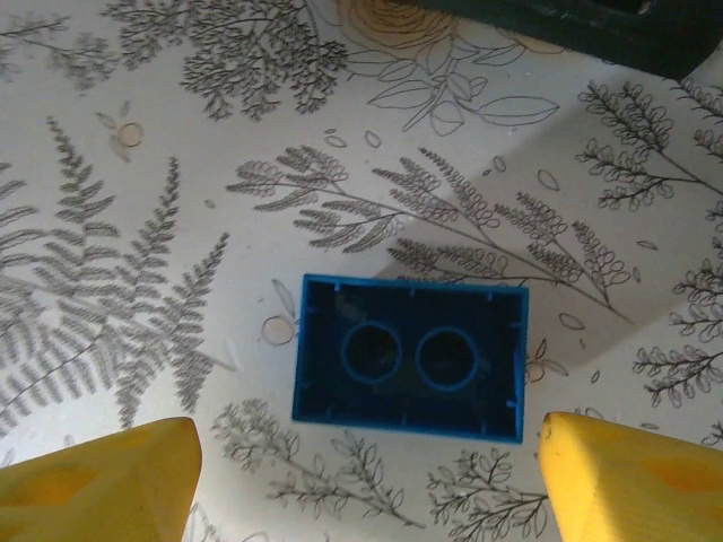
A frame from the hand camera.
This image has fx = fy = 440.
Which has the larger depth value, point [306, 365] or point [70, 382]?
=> My answer is point [70, 382].
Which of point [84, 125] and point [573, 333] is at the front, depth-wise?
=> Point [573, 333] is nearer.
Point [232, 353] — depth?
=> Point [232, 353] sits about 119 millimeters away.
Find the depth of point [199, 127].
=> That's 127 millimeters.
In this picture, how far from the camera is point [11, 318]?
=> Maybe 128 millimeters.
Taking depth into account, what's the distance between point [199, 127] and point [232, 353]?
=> Roughly 66 millimeters in a straight line.
